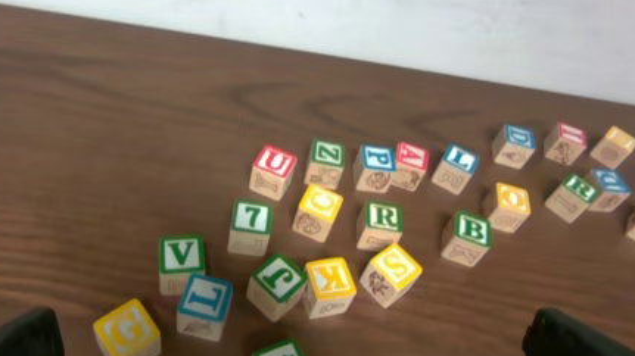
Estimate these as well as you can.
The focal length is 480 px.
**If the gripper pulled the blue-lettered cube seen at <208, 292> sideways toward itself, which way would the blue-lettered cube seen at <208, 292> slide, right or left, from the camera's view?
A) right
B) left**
A

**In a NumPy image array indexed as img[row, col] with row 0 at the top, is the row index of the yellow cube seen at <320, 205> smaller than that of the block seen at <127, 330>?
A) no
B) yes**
B

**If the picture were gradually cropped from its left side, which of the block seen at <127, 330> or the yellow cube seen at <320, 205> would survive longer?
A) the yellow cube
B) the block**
A

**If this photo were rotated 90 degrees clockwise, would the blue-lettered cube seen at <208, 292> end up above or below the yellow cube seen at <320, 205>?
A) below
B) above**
B

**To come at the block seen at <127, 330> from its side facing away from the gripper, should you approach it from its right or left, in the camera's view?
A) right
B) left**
B

